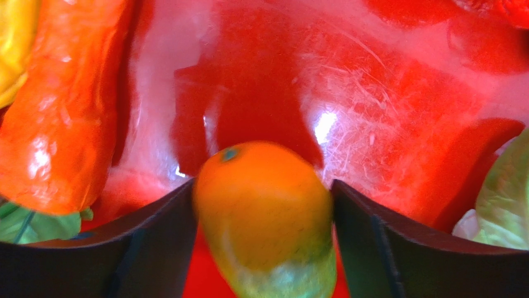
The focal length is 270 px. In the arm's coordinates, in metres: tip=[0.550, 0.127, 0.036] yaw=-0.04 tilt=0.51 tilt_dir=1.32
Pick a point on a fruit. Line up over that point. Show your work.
Fruit: pixel (264, 217)
Going straight down, the gripper lands at: (266, 185)
Gap right in the image ≈ -0.004 m
Gap up in the image ≈ 0.007 m, ignoring height (the point only appears below the landing spot because of the viewpoint)
Image right, in the arm's axes = (cos(yaw), sin(yaw)) = (cos(-0.04), sin(-0.04)) = (0.999, -0.040)
Image up, in the arm's axes = (-sin(yaw), cos(yaw)) = (0.040, 0.999)
Move = gap right * image right + gap up * image up = -0.004 * (0.999, -0.040) + 0.007 * (0.040, 0.999) = (-0.004, 0.007) m
Target = tip + move = (0.550, 0.127) + (-0.004, 0.007) = (0.546, 0.134) m
Length of the move = sqrt((-0.004)^2 + 0.007^2) = 0.008 m
Lined up already (within 0.02 m)? 0.008 < 0.02, so yes
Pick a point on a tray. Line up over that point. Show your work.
Tray: pixel (385, 93)
Going straight down, the gripper lands at: (266, 185)
Gap right in the image ≈ 0.066 m
Gap up in the image ≈ 0.050 m
Image right, in the arm's axes = (cos(yaw), sin(yaw)) = (cos(-0.04), sin(-0.04)) = (0.999, -0.040)
Image up, in the arm's axes = (-sin(yaw), cos(yaw)) = (0.040, 0.999)
Move = gap right * image right + gap up * image up = 0.066 * (0.999, -0.040) + 0.050 * (0.040, 0.999) = (0.068, 0.047) m
Target = tip + move = (0.550, 0.127) + (0.068, 0.047) = (0.618, 0.174) m
Length of the move = sqrt(0.068^2 + 0.047^2) = 0.083 m
Lined up already (within 0.02 m)? 0.083 >= 0.02, so no
